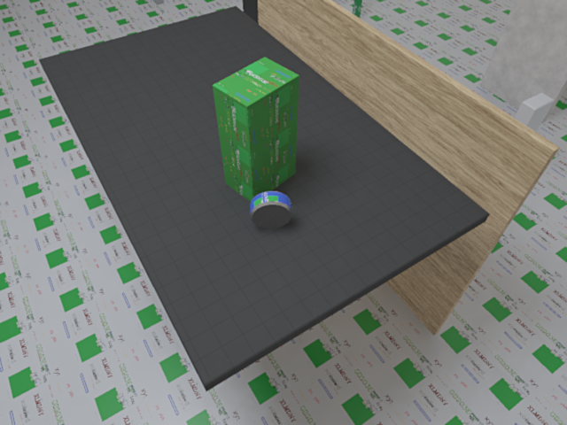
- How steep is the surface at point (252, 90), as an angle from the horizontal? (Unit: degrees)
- about 0°
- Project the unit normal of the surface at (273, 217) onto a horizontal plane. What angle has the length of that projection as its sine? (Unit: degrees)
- about 90°
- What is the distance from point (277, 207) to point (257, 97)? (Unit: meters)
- about 0.21 m
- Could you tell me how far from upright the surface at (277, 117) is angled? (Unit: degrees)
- about 0°
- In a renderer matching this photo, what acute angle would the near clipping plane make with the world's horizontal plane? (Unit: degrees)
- about 40°
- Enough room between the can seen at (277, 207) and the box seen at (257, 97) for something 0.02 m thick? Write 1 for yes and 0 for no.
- 1
